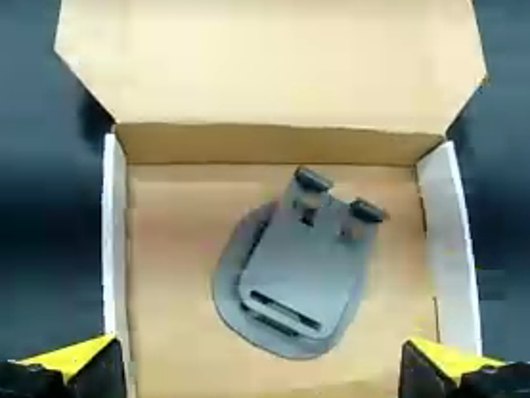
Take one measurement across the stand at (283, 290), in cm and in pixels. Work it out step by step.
Real size ≈ 9.2 cm
Opposite edges: (254, 345), (335, 198)
Apparent size = √((335 − 254)² + (345 − 198)²) = 168 px
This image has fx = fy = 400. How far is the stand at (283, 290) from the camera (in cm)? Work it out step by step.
Depth = focal length × real size ÷ apparent size = 400 × 9.2 ÷ 168 = 21.9 cm
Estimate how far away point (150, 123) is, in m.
0.192
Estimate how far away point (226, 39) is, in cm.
20.5
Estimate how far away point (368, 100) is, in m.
0.216
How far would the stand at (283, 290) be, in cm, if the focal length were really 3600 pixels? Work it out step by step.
Depth = focal length × real size ÷ apparent size = 3600 × 9.2 ÷ 168 = 197.1 cm
